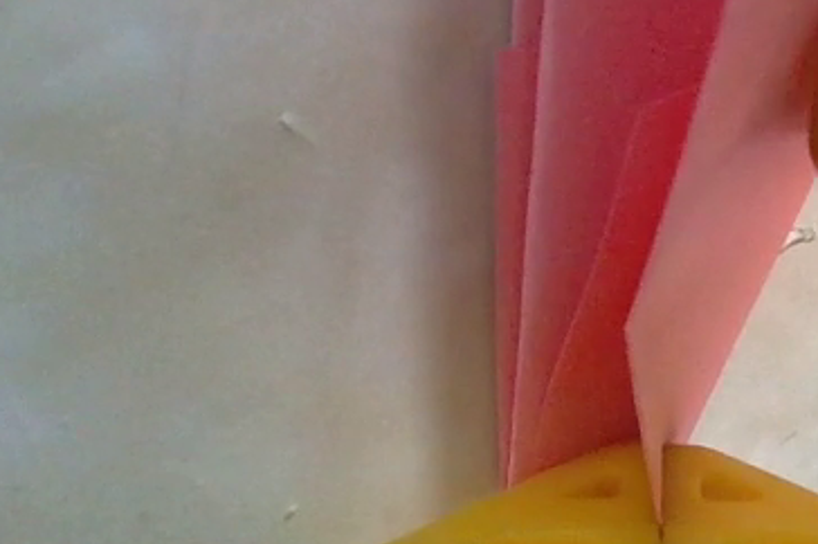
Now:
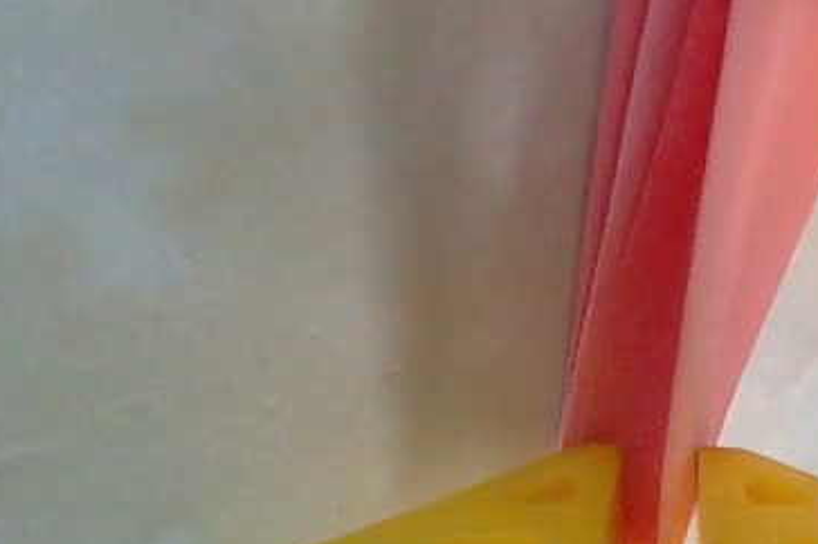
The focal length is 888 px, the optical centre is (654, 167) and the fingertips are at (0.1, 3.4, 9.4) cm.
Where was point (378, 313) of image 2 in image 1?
[268, 455]
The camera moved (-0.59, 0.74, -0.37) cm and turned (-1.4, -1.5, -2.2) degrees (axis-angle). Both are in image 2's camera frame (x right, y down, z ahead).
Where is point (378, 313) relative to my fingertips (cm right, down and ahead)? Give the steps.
In image 1: (268, 455)
Lens distortion: small
Without the rotation = (268, 455) rotated by (1.4, 1.5, 2.2) degrees = (288, 414)
Shift in y = 414 - 313 = 101 px
Pixels from centre = 414 - 167 = 247 px
Depth = (focal length × move down - pixels from centre × move ahead) / shift = (888 × 0.74 - 247 × (-0.37)) / 101 = (657.12 - (-91.39)) / 101 = 748.51 / 101 = 7.4 cm
Right of the camera = (x - centre x) × depth / focal length = (378 - 654) × 7.4 / 888 = -2.3 cm
Down from the camera = (y - centre y) × depth / focal length = (313 - 167) × 7.4 / 888 = 1.2 cm
From the fingertips = (right, down, depth) - fingertips = (-2.3, 1.2, 7.4) - (0.1, 3.4, 9.4) = (-2.4, -2.2, -2.0) cm
Between the fingers? no
